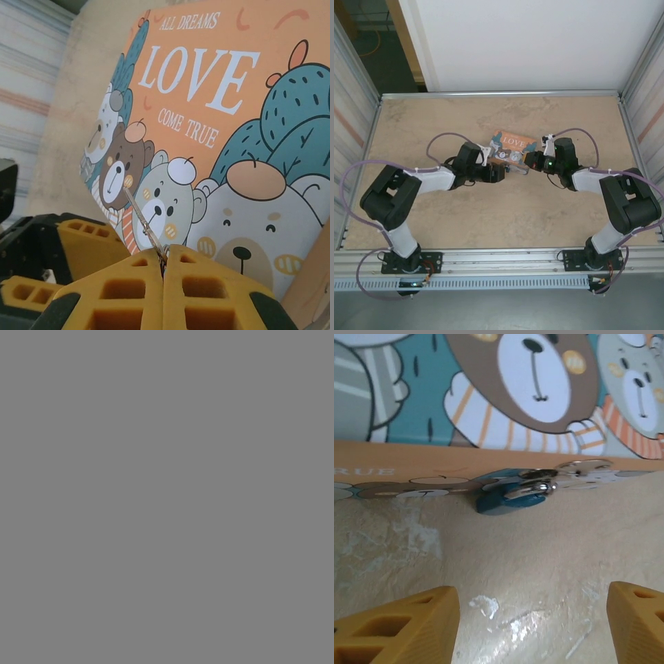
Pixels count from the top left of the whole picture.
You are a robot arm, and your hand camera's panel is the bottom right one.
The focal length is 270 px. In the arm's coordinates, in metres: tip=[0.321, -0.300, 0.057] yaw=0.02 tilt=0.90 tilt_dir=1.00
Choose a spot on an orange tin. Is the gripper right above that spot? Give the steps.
Orange tin: pixel (517, 389)
Spot straight below the gripper: (480, 587)
Gap right in the picture ≈ -0.028 m (as if seen from straight overhead; perspective puts the point's pixel right of the landing spot)
Gap up in the picture ≈ 0.051 m
Picture right, in the arm's axes = (cos(yaw), sin(yaw)) = (cos(0.02), sin(0.02)) = (1.000, 0.020)
Picture up, in the arm's axes = (-sin(yaw), cos(yaw)) = (-0.020, 1.000)
Move = gap right × picture right + gap up × picture up = -0.028 × (1.000, 0.020) + 0.051 × (-0.020, 1.000) = (-0.029, 0.050) m
Target = tip + move = (0.321, -0.300) + (-0.029, 0.050) = (0.292, -0.250) m
Distance to move = √((-0.029)² + 0.050²) = 0.058 m
Lined up (within 0.02 m)? 0.058 ≥ 0.02, so no
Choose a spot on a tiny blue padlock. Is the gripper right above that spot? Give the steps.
Tiny blue padlock: pixel (510, 497)
Spot straight below the gripper: (480, 587)
Gap right in the picture ≈ -0.002 m
Gap up in the picture ≈ 0.037 m
Picture right, in the arm's axes = (cos(yaw), sin(yaw)) = (cos(0.02), sin(0.02)) = (1.000, 0.020)
Picture up, in the arm's axes = (-sin(yaw), cos(yaw)) = (-0.020, 1.000)
Move = gap right × picture right + gap up × picture up = -0.002 × (1.000, 0.020) + 0.037 × (-0.020, 1.000) = (-0.003, 0.037) m
Target = tip + move = (0.321, -0.300) + (-0.003, 0.037) = (0.318, -0.263) m
Distance to move = √((-0.003)² + 0.037²) = 0.037 m
Lined up (within 0.02 m)? 0.037 ≥ 0.02, so no
